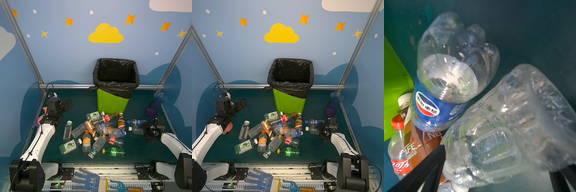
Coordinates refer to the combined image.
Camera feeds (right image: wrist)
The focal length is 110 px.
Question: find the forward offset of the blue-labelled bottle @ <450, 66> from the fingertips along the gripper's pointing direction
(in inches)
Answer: Approximately 0.5 inches.

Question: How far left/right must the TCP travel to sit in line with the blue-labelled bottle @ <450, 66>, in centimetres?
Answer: Left 2.8 centimetres.

